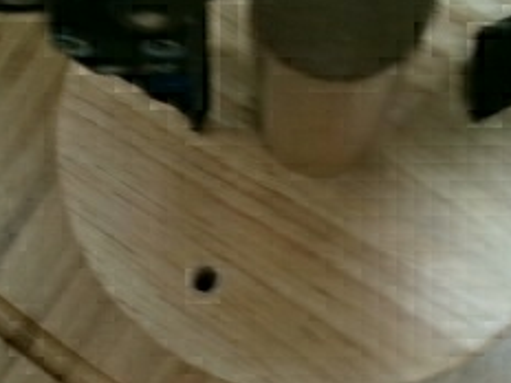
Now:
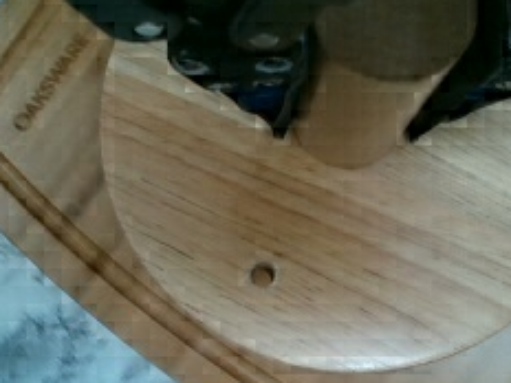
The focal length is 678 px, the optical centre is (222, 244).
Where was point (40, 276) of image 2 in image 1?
out of view
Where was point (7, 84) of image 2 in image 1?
out of view
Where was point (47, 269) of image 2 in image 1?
out of view
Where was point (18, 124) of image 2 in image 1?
out of view
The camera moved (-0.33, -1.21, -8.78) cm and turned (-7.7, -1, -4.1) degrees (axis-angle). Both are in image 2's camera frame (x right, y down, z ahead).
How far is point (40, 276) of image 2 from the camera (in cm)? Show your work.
In image 1: out of view, so can't triangulate
Depth by eye ~ 31.7 cm
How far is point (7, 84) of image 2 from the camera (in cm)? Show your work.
In image 1: out of view, so can't triangulate
Depth by eye ~ 30.0 cm
